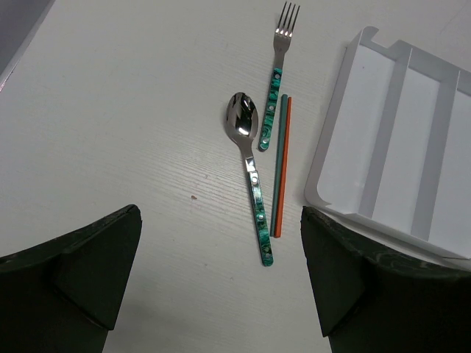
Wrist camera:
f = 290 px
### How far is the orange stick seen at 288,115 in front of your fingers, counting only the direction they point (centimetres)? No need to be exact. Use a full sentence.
Moving straight along its axis, the tool tip reaches the level of the orange stick seen at 288,115 after 23 cm.

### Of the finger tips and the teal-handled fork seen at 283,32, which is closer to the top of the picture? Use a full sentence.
The teal-handled fork seen at 283,32 is closer to the top edge than the finger tips.

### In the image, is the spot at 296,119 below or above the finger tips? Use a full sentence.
The spot at 296,119 appears above the finger tips in the image.

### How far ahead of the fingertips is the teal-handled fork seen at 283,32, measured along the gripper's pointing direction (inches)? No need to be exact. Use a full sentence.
Moving straight along its axis, the tool tip reaches the level of the teal-handled fork seen at 283,32 after 13 in.

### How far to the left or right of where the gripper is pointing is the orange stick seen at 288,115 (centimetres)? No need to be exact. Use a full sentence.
Measured left/right from the fingertips, the orange stick seen at 288,115 sits 8 cm to the right.

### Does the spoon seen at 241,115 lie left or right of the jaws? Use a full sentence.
Measured against the claw, the spoon seen at 241,115 lies right.

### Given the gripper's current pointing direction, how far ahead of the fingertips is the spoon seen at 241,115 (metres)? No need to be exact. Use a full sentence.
In the gripper's forward direction, the gap from the tips to the spoon seen at 241,115 measures 0.20 m.

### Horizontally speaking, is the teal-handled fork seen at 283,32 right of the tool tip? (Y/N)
Y

